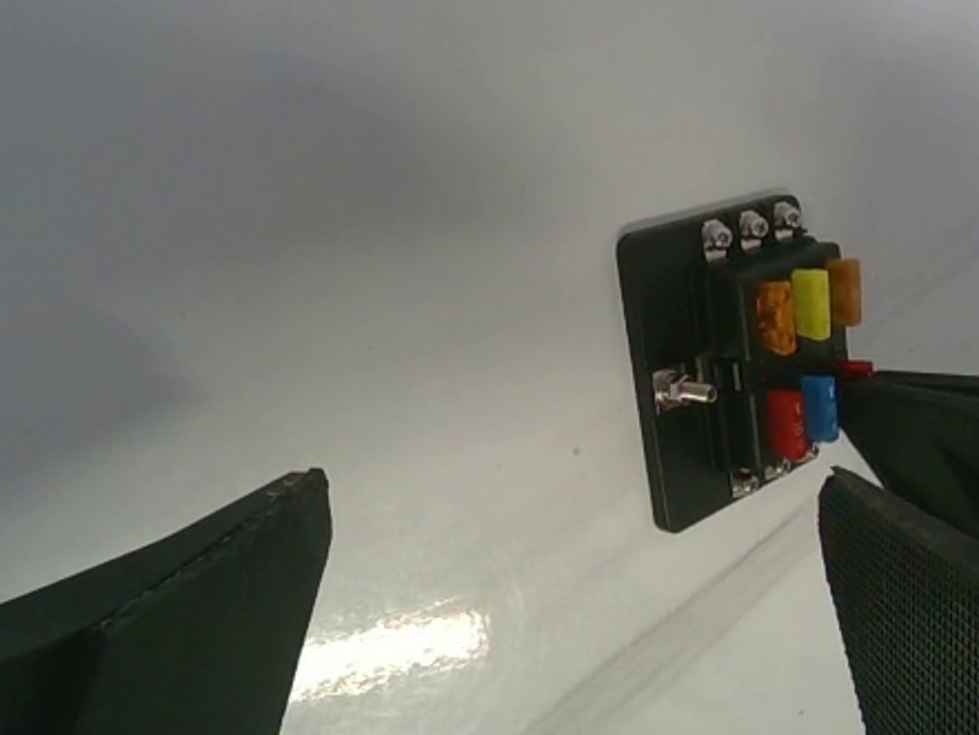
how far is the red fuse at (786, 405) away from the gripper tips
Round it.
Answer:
Approximately 0.09 m
